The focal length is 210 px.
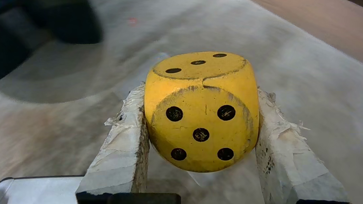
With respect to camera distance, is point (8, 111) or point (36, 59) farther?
point (36, 59)

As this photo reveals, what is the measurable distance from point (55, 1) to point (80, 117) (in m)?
0.463

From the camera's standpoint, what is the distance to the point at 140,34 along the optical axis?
40.51 inches

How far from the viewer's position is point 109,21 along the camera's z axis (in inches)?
43.33

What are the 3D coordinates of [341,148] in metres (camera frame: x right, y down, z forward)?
(0.518, 0.150, 0.681)

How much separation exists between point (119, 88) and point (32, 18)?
2.393ft

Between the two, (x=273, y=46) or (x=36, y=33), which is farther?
(x=36, y=33)

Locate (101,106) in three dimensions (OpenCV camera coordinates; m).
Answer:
(-0.322, 0.017, 0.845)

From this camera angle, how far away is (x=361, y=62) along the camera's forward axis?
2.748 ft

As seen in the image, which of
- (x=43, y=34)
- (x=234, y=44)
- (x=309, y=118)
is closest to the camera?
(x=309, y=118)

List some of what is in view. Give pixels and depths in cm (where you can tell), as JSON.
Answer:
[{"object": "yellow die", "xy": [202, 112]}, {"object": "rug", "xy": [316, 94], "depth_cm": 78.2}]

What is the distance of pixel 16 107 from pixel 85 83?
301 mm

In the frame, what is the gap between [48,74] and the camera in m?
0.958

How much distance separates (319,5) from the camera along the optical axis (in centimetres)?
101.8

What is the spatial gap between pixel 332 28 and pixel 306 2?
192 millimetres

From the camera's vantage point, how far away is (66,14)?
881 mm

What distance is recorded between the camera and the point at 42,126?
32.48 inches

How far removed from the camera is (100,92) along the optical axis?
0.881 metres
